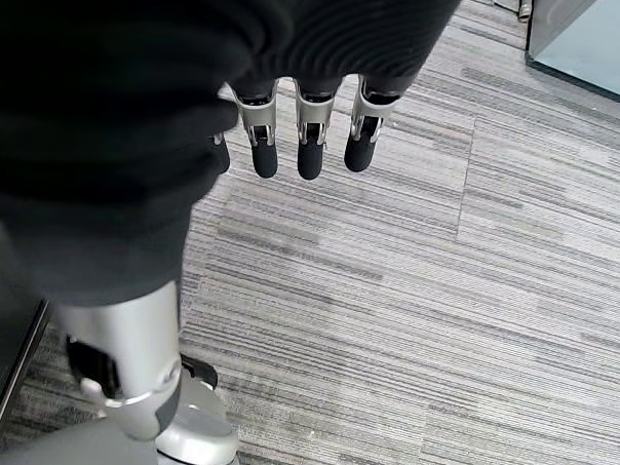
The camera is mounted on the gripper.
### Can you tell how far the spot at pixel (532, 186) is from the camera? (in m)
Approx. 0.69 m.

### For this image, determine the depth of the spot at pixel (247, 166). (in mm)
Approx. 608 mm.

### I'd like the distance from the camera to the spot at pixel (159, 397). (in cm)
Approx. 8 cm.

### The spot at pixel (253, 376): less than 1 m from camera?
Yes.

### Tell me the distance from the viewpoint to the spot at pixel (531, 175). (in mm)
Approx. 696 mm.

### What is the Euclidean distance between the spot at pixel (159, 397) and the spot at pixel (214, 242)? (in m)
Approx. 0.50 m.

